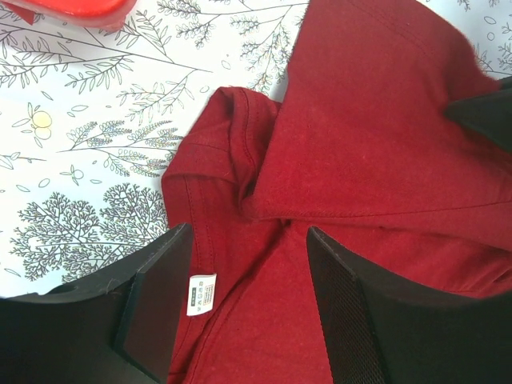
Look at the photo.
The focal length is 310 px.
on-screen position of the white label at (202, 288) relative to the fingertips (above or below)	below
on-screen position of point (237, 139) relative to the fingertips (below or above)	above
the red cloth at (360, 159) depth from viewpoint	0.21 metres
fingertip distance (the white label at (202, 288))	0.08 metres
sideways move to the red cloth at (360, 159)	0.08 metres to the right
